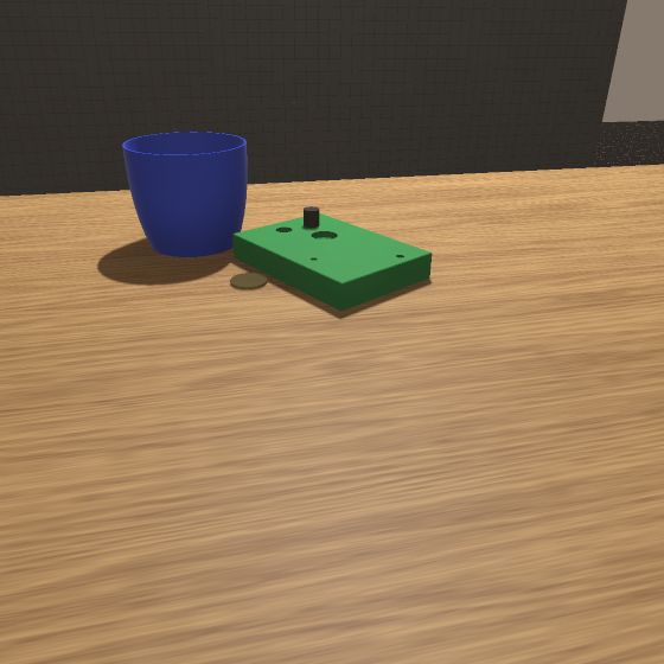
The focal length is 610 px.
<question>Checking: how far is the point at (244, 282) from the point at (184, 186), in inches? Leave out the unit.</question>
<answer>3.0</answer>
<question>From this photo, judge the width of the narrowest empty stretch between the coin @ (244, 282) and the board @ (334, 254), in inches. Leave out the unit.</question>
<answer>0.2</answer>
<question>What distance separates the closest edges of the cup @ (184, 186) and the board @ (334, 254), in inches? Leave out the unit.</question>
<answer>0.4</answer>
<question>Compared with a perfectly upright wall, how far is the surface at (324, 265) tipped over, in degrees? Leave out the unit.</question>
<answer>90</answer>
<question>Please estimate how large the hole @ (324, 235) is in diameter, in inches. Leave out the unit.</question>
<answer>0.7</answer>
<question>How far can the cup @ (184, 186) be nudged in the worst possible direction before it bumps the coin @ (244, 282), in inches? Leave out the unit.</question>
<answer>1.7</answer>
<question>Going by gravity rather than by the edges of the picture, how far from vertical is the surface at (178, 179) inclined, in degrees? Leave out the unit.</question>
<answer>2</answer>
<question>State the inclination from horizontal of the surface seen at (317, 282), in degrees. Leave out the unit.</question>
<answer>90</answer>
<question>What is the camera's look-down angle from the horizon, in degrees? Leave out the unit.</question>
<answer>28</answer>
